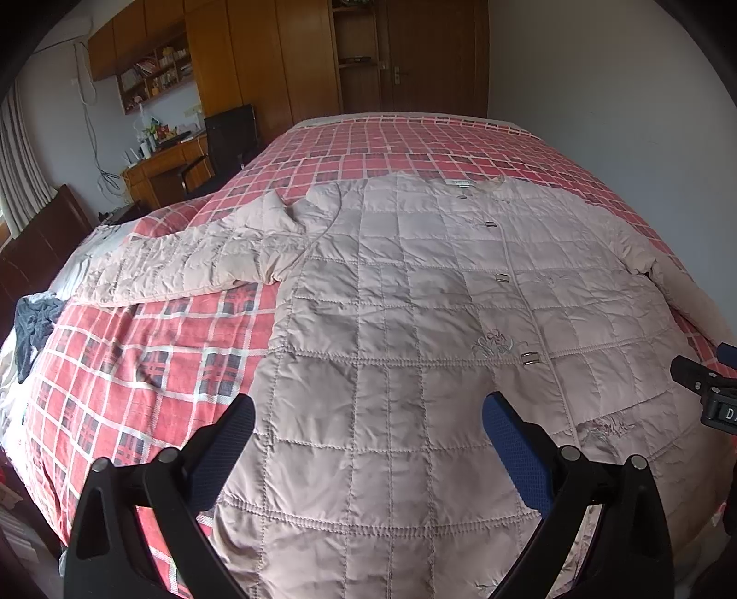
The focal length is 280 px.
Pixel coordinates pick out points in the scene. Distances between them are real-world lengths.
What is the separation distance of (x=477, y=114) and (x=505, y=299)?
2922mm

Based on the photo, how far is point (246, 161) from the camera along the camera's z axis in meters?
1.542

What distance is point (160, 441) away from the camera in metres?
0.181

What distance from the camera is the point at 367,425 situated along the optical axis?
0.175m

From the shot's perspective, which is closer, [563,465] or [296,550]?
[563,465]

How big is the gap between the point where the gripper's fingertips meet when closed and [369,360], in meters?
0.078

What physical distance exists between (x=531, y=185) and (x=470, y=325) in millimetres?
364

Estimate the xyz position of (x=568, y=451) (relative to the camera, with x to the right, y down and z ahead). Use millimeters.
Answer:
(59, 41, 61)

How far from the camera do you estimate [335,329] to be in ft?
0.742

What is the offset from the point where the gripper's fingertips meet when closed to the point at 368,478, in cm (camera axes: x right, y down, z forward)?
(0.0, 6.6, 2.2)

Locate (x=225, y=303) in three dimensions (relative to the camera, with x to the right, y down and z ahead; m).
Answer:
(-0.161, -0.012, 0.289)

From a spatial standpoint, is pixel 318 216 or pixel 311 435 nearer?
pixel 311 435

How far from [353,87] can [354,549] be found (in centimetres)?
257.3

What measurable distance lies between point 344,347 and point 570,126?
178.6cm

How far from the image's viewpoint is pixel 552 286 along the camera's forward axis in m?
0.253

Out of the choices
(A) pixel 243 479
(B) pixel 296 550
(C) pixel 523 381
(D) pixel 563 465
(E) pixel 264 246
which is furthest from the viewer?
(E) pixel 264 246

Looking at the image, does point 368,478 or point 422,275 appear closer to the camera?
point 368,478

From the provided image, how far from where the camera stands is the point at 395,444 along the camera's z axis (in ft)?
0.544

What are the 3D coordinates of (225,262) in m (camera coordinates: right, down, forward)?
(-0.165, -0.059, 0.292)

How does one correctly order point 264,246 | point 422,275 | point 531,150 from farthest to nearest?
point 531,150 → point 264,246 → point 422,275

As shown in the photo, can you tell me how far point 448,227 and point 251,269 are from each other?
24.3cm

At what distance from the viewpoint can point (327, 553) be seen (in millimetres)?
121

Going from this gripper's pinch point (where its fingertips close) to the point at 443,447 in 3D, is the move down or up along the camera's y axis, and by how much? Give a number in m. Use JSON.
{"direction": "down", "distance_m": 0.050}

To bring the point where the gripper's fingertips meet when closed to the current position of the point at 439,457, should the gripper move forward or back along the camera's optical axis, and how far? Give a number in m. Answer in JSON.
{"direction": "forward", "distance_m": 0.026}

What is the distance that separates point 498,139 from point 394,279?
0.781 meters

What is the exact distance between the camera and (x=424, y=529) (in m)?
0.129

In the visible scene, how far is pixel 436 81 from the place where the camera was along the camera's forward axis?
76.23 inches
